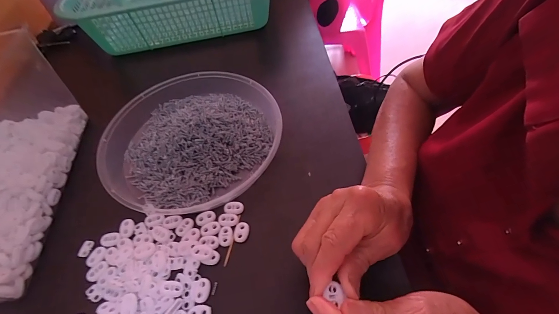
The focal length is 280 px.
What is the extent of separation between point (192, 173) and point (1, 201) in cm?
22.5

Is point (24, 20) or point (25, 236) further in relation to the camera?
point (24, 20)

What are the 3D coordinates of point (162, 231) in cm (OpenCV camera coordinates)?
(-13.3, 8.4, 31.7)

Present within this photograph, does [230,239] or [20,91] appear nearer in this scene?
[230,239]

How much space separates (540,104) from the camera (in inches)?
6.91

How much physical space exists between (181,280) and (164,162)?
0.15 m

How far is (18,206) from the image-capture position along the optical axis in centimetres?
32.4

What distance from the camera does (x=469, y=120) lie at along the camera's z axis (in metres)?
0.25

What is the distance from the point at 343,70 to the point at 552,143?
65.58 inches

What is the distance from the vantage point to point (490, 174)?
228 millimetres

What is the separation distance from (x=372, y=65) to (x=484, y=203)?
3.891 ft

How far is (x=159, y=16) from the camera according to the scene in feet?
1.58

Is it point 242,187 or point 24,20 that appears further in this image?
point 24,20

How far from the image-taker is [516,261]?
20.6 centimetres

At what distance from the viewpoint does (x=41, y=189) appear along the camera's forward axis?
0.34m

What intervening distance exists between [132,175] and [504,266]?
1.323ft

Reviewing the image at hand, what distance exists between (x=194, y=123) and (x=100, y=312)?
0.22m

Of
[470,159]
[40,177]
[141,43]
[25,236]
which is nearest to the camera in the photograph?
[470,159]

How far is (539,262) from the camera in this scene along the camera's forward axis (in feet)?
0.63

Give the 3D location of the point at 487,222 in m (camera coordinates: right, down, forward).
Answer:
(0.173, 0.055, 0.232)

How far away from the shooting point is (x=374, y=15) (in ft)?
3.70

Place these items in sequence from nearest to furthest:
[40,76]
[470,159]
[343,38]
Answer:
[470,159] < [40,76] < [343,38]

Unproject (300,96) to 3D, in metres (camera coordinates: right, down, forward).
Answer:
(0.034, -0.095, 0.439)
